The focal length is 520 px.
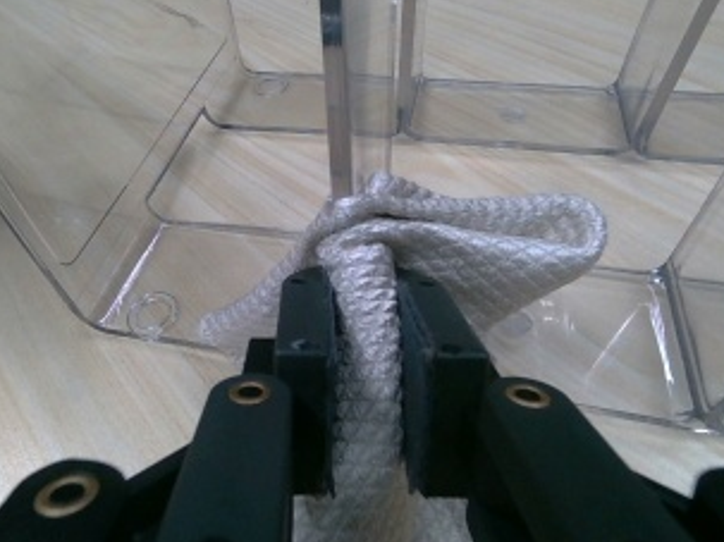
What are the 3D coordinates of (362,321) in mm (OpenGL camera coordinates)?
(0, -9, -91)

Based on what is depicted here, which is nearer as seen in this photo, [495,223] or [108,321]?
[495,223]

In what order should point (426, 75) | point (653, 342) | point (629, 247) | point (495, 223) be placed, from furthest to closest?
point (426, 75) → point (629, 247) → point (653, 342) → point (495, 223)

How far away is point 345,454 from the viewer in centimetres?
8.1

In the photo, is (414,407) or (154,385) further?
(154,385)

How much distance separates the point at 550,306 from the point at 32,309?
0.15 m

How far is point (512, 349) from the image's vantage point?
0.14 meters

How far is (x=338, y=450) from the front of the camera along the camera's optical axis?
0.08 meters

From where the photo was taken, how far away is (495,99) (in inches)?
8.64

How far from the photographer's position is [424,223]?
0.11 meters

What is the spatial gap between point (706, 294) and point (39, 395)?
0.19 metres

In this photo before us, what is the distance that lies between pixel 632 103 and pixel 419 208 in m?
0.14

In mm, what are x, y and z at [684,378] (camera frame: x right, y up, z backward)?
(80, -27, -138)

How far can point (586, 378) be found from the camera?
0.14 m

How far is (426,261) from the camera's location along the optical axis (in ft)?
0.35

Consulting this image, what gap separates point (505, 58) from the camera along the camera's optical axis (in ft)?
0.79

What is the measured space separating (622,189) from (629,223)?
0.052 ft

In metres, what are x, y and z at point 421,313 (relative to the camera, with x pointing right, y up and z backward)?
(0.009, -0.007, -0.084)

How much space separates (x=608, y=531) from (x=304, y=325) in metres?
0.05

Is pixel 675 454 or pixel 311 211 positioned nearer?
pixel 675 454

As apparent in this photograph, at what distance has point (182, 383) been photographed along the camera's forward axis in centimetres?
13.5

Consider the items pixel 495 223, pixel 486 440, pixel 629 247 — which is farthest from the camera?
pixel 629 247

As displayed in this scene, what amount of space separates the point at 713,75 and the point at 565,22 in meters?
0.07
